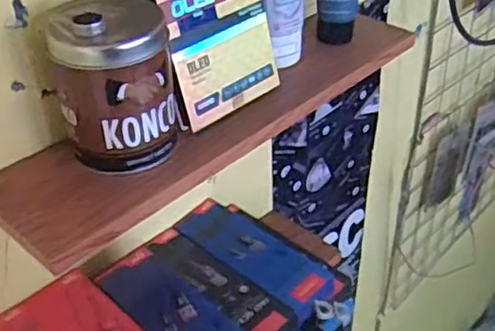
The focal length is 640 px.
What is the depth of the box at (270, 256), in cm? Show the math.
Edge pixels: (205, 209), (329, 300)
Actual size: about 13.9 cm
Size in pixels = sqrt((329 - 205)^2 + (300 - 209)^2) = 154 px
Depth = focal length * actual size / size in pixels = 640 * 13.9 / 154 = 57.8 cm
